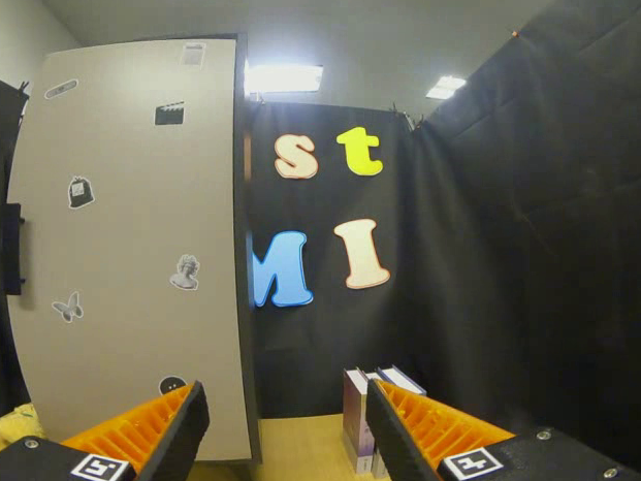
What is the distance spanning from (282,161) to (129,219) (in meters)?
1.025

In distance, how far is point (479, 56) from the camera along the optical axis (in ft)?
7.623

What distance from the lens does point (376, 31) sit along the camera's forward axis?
211.0 centimetres

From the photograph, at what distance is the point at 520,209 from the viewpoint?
80.1 cm

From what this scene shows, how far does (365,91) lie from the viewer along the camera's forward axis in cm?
308.8

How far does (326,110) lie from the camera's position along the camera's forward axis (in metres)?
1.433

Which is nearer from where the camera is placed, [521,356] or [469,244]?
[521,356]

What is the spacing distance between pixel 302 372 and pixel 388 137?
1.182 meters

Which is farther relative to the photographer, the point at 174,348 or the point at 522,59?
the point at 522,59

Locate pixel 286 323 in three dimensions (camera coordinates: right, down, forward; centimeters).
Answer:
(-11.2, 32.3, 109.4)

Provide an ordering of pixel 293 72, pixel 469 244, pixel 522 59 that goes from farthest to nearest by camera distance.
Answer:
1. pixel 293 72
2. pixel 469 244
3. pixel 522 59

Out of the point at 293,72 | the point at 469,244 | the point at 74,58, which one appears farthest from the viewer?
the point at 293,72

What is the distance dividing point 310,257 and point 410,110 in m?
1.063

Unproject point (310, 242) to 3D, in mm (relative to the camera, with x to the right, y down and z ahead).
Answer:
(-37, 7, 1207)

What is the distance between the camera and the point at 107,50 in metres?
0.327

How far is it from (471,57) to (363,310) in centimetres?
277.1

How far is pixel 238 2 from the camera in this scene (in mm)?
1685

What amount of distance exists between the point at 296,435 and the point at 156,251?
64.6cm

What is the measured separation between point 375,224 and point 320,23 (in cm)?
193.5

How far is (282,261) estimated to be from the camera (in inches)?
45.85

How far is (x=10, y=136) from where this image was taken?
0.774 meters

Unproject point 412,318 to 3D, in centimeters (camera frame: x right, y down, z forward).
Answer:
(34.5, 32.4, 116.4)

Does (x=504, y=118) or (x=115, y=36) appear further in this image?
(x=115, y=36)
